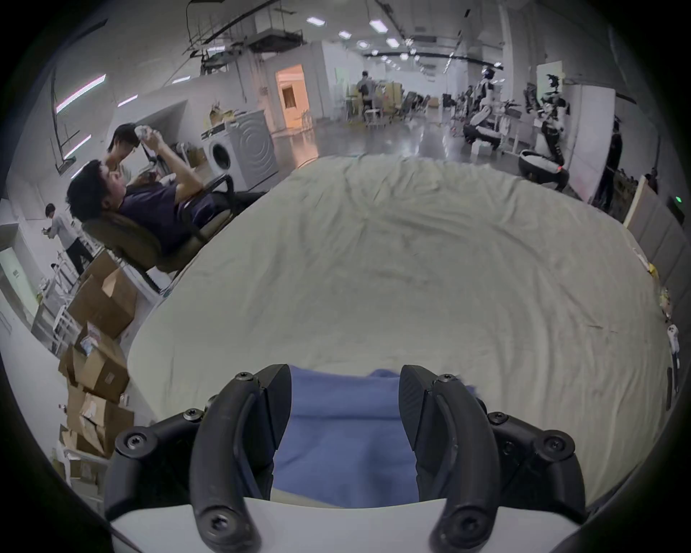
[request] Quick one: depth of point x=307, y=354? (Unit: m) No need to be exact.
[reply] 0.27 m.
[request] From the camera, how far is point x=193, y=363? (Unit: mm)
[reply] 271 mm.
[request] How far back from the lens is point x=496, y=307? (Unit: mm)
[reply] 267 mm.
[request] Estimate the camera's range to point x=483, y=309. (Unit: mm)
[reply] 269 mm.
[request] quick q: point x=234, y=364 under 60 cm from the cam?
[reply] Yes.
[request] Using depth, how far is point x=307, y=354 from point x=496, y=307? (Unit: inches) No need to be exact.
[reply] 12 in.
